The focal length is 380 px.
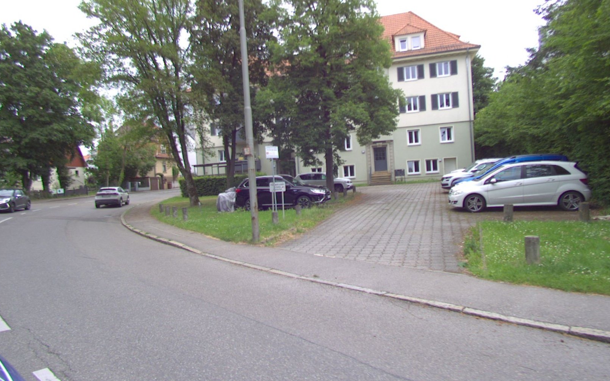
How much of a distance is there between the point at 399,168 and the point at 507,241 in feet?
93.2

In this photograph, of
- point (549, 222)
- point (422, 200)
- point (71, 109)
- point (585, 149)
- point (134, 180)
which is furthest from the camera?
point (134, 180)

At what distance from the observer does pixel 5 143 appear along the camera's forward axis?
1412 inches

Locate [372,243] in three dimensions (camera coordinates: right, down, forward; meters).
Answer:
(1.61, 1.23, 9.04)

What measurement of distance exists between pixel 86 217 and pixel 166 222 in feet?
27.7

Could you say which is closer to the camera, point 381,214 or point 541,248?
point 541,248

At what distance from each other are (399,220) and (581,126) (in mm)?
6306

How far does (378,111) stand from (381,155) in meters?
20.6

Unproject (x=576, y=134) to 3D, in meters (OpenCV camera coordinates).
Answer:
(10.12, -2.03, 14.04)

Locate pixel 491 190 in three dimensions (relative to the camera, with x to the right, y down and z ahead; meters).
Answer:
(6.23, 0.01, 12.58)

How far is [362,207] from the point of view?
17.0 meters

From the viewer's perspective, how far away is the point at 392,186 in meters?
32.0

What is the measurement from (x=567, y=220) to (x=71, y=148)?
152ft

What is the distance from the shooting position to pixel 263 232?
34.9 feet

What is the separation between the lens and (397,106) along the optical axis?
21317 mm

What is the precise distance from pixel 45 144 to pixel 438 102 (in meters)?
37.2

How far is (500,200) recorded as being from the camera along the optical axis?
12.5m

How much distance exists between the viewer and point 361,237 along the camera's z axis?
9.93 metres

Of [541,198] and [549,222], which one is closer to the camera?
[549,222]

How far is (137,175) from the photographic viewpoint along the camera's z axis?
204 feet

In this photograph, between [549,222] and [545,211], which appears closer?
[549,222]

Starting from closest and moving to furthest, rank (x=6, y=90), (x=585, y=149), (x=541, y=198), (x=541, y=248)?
1. (x=541, y=248)
2. (x=541, y=198)
3. (x=585, y=149)
4. (x=6, y=90)

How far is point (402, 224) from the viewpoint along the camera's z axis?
1128cm
